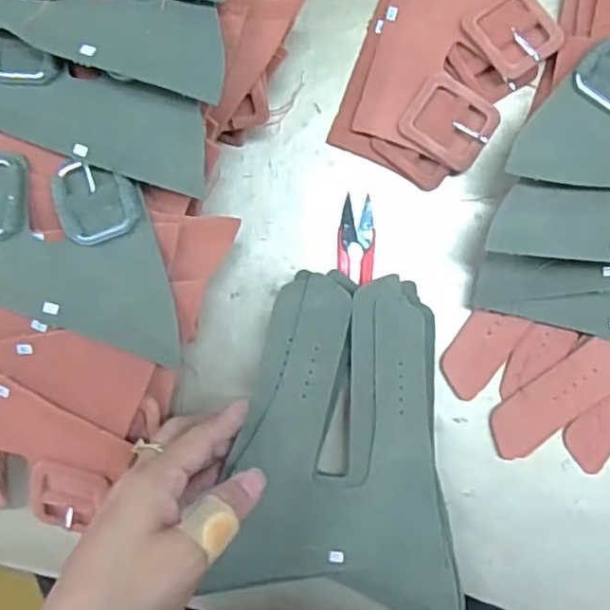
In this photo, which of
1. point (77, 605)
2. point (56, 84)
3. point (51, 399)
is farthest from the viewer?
point (51, 399)

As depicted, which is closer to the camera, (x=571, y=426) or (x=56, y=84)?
(x=56, y=84)

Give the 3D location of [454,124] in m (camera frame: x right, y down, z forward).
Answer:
(0.091, -0.110, 0.374)

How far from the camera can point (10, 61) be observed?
33.4 centimetres

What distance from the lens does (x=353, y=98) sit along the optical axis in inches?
15.36

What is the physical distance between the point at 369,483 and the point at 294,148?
208mm

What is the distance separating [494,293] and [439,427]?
0.09m

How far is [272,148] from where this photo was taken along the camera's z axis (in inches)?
15.70

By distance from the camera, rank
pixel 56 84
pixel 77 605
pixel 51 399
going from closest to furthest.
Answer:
1. pixel 77 605
2. pixel 56 84
3. pixel 51 399

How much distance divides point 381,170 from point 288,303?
102 millimetres

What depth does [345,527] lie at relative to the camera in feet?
1.28

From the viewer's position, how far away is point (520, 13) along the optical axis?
0.37m

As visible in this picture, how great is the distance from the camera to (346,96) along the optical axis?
39.3cm

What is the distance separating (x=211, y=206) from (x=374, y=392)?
0.15 m

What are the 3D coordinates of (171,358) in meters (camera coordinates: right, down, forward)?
(-0.071, 0.027, 0.350)

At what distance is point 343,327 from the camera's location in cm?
37.7

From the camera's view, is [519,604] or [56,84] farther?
[519,604]

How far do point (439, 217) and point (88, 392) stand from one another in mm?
231

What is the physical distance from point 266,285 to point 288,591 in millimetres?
180

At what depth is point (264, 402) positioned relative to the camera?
15.09 inches

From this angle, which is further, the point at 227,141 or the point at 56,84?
the point at 227,141

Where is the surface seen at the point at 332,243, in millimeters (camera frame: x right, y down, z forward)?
(18, -39, 399)

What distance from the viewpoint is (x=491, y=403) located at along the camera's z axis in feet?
1.30
